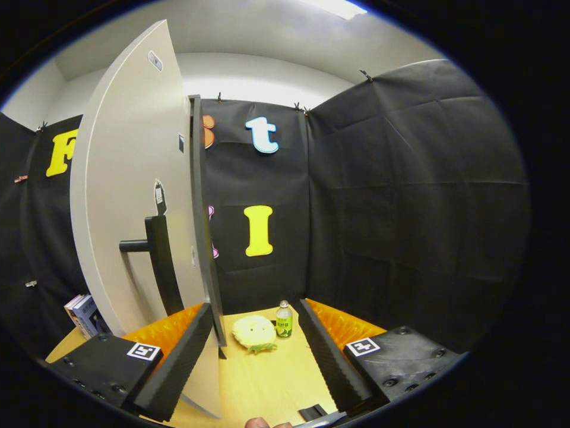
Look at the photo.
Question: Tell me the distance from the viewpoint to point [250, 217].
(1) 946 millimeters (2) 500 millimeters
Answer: 1

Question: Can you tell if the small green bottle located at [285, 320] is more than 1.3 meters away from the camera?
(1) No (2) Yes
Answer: 1

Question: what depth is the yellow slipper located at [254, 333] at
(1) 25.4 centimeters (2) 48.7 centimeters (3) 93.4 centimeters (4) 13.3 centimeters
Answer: 2

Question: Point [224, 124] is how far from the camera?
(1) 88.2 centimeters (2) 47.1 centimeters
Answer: 1

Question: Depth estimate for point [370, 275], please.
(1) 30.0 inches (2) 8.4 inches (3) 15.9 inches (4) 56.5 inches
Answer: 1

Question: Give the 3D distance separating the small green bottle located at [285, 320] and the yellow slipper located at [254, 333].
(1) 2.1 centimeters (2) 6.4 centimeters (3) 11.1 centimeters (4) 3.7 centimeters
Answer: 3

